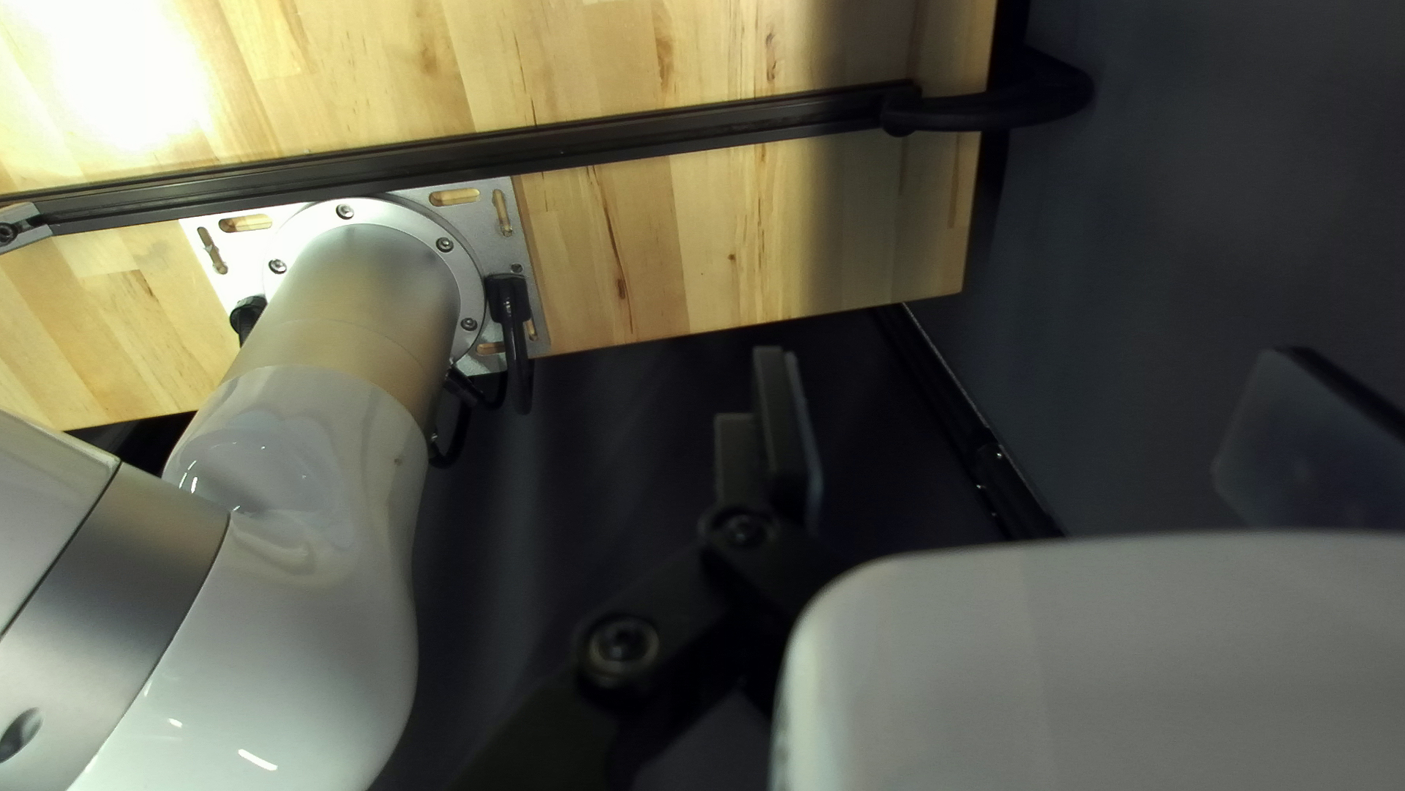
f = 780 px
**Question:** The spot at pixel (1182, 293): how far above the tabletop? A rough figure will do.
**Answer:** 0.10 m

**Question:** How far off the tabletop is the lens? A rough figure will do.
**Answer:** 0.45 m

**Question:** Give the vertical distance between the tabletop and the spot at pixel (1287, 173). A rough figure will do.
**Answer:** 0.14 m

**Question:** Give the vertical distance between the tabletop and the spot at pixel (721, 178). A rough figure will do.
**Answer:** 0.00 m

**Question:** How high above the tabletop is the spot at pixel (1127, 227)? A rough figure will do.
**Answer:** 0.05 m

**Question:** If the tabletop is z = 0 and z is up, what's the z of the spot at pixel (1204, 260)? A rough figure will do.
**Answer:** 0.11 m

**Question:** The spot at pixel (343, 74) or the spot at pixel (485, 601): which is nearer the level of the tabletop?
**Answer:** The spot at pixel (343, 74)

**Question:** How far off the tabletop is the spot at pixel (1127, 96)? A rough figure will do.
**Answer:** 0.03 m

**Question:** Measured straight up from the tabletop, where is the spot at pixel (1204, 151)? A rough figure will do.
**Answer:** 0.09 m

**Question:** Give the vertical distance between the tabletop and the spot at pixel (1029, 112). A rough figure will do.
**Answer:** 0.05 m

